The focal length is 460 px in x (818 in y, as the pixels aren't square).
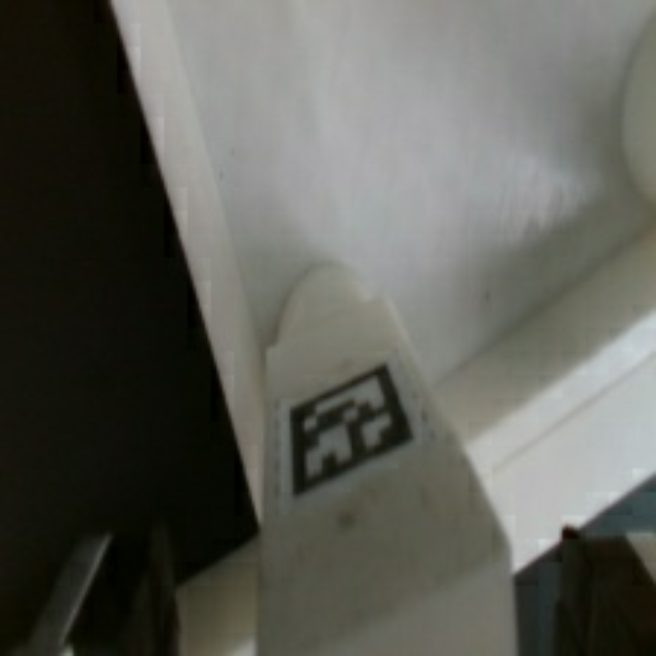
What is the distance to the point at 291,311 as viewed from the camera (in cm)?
13.7

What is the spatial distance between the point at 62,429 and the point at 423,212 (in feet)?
0.377

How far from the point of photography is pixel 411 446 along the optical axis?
0.074m

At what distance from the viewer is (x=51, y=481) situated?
142 mm

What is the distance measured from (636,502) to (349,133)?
12.6 centimetres

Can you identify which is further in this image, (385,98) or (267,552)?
(385,98)

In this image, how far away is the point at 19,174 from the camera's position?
0.126 metres

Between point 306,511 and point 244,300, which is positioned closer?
point 306,511

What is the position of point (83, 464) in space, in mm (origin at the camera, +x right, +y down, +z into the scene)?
(-76, 24, 142)

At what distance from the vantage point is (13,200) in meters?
0.127

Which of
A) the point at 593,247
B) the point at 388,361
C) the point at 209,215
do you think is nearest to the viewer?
the point at 388,361

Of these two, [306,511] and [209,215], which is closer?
[306,511]

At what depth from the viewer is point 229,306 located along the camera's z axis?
0.392 ft

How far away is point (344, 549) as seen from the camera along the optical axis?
0.208 feet

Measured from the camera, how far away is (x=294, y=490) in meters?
0.075

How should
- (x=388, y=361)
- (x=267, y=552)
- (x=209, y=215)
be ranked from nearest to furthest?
(x=267, y=552) < (x=388, y=361) < (x=209, y=215)

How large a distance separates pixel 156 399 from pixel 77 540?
3.7cm

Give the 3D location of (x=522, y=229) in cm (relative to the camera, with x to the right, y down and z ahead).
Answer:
(6.0, -1.6, 14.6)

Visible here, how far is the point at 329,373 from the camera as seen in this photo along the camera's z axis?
98 mm

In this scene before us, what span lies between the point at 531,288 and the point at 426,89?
51 mm

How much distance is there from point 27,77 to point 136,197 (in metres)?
0.032

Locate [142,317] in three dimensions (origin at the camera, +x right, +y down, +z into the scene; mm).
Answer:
(-56, -1, 137)
